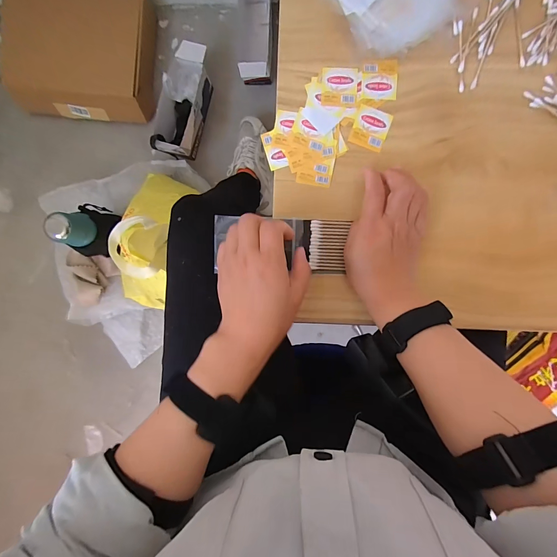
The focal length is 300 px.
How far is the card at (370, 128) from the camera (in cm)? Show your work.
Endpoints: (377, 109), (362, 147)
True span ≈ 4.6 cm
Apparent span = √((377 − 362)² + (147 − 109)²) = 41 px
Depth = focal length × true span / apparent span = 300 × 4.6 / 41 = 33.7 cm
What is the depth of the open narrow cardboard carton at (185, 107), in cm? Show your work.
Endpoints: (196, 42), (174, 156)
True span ≈ 30.7 cm
Apparent span = √((196 − 174)² + (156 − 42)²) = 116 px
Depth = focal length × true span / apparent span = 300 × 30.7 / 116 = 79.4 cm
